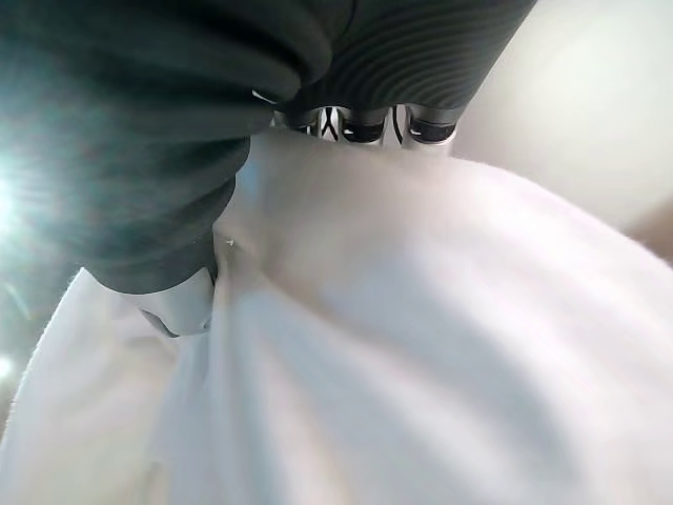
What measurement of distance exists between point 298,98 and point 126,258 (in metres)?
0.063

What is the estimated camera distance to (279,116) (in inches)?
4.70

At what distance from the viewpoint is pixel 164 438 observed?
0.108 m

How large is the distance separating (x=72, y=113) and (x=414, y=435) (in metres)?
0.104

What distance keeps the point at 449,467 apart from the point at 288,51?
10.4cm

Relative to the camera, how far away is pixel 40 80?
4.4 centimetres

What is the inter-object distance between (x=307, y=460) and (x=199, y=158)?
0.267ft

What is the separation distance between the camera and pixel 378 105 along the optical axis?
0.303 feet

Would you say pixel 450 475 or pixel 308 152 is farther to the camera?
pixel 308 152

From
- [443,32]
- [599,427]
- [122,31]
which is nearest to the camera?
[122,31]

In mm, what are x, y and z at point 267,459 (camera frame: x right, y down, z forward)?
(-15, 52, 92)

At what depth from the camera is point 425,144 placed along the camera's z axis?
0.120m

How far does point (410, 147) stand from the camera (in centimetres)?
12.2

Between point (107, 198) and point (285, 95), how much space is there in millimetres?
39

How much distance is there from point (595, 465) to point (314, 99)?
12.5cm

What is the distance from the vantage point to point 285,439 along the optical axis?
93 millimetres

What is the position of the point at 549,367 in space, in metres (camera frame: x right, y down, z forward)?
(0.068, 0.029, 0.099)

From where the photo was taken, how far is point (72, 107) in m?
0.048

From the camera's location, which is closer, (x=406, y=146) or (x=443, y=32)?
(x=443, y=32)

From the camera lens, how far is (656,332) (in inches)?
4.22

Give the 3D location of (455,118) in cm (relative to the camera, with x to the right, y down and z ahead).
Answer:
(4.3, -4.8, 10.7)

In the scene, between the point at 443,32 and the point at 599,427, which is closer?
the point at 443,32

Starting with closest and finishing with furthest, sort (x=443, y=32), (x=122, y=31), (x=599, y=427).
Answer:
(x=122, y=31) → (x=443, y=32) → (x=599, y=427)
